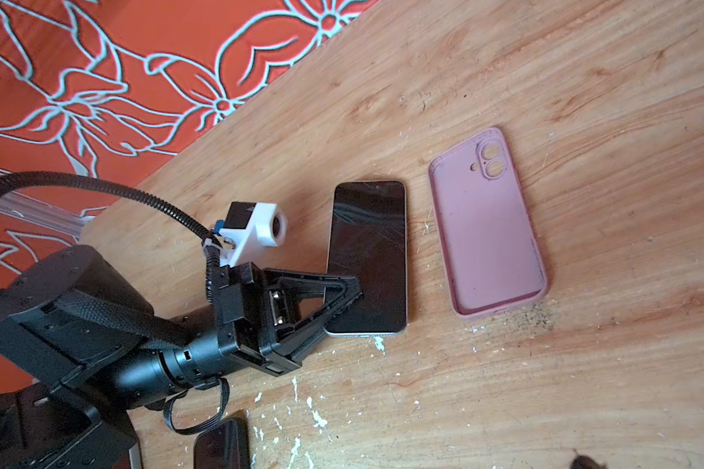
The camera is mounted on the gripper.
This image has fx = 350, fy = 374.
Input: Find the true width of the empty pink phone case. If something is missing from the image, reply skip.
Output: ~7.4 cm
